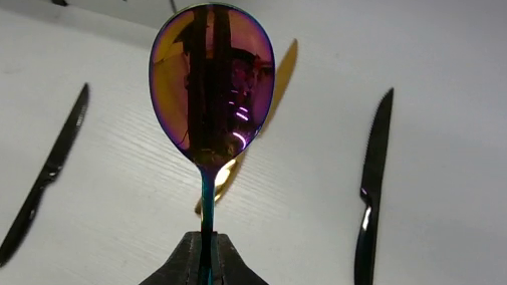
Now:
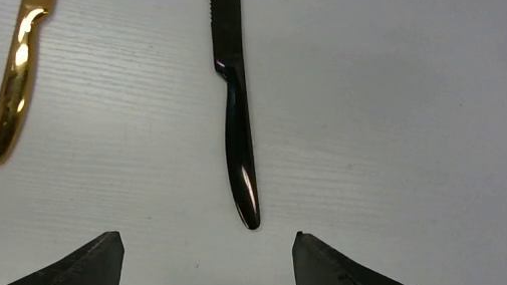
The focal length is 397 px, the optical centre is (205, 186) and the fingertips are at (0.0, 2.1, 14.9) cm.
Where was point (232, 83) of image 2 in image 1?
[369, 204]
